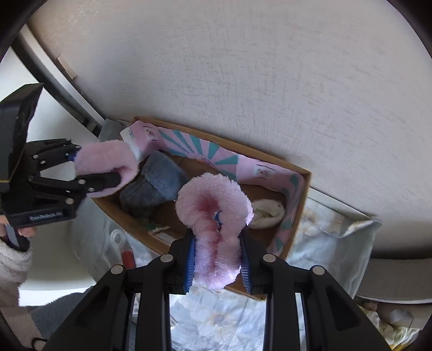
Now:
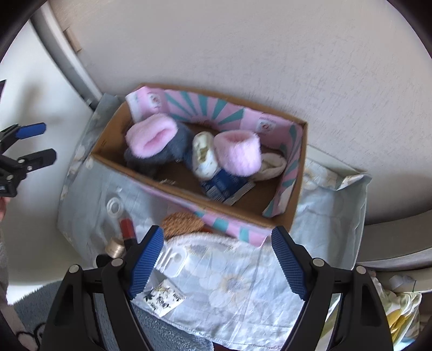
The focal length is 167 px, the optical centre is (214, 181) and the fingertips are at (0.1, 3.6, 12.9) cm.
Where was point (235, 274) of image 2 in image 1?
[222, 312]
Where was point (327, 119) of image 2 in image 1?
[336, 166]
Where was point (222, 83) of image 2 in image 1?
[214, 122]
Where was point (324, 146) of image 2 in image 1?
[332, 191]
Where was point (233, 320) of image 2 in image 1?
[218, 348]
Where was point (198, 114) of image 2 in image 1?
[193, 152]
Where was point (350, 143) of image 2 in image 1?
[361, 191]
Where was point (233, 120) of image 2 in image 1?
[228, 163]
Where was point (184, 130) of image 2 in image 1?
[177, 172]
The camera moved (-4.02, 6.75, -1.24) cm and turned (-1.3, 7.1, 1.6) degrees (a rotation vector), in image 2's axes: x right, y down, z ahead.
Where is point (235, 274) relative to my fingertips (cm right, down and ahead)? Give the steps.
In image 1: (222, 312)
Lens distortion: too large to triangulate
Depth by eye ≈ 23.6 cm
Right of the camera ≈ 3.2 cm
Down from the camera ≈ 14.9 cm
Offset = (right, down, depth) - fingertips = (3.2, 14.9, 23.6) - (0.1, 3.6, 12.9) = (3.1, 11.3, 10.7) cm
If I closed now, would that point be between the fingertips? no
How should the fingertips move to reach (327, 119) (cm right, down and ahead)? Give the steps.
In image 1: (336, 166)
Lens distortion: too large to triangulate
Depth by eye ≈ 19.6 cm
Right of the camera ≈ 16.9 cm
Down from the camera ≈ -9.4 cm
Offset = (right, down, depth) - fingertips = (16.9, -9.4, 19.6) - (0.1, 3.6, 12.9) = (16.8, -13.0, 6.7) cm
If I closed now, would that point be between the fingertips? no
